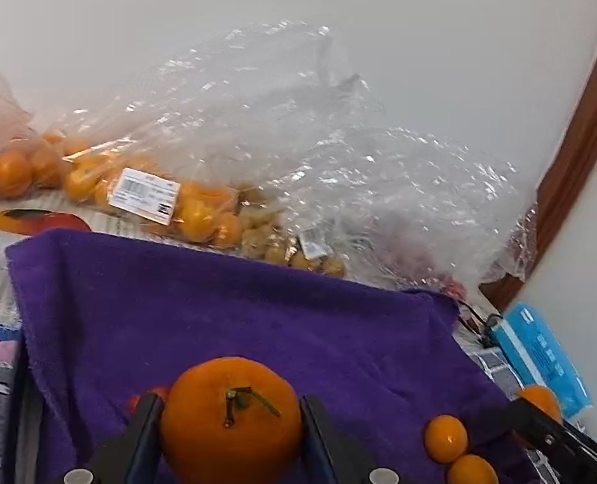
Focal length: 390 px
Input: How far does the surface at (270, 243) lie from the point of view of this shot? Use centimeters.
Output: roughly 34.6 centimetres
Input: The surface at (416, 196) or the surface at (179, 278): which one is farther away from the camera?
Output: the surface at (416, 196)
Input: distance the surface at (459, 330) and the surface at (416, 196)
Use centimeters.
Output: roughly 17.7 centimetres
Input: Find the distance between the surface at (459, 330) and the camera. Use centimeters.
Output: roughly 43.1 centimetres
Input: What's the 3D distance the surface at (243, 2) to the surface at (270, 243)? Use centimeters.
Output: roughly 24.8 centimetres
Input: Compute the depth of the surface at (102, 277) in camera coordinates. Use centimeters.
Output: roughly 21.0 centimetres
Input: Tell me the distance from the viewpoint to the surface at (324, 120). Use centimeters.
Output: roughly 38.8 centimetres
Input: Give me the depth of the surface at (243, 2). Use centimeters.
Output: roughly 34.0 centimetres
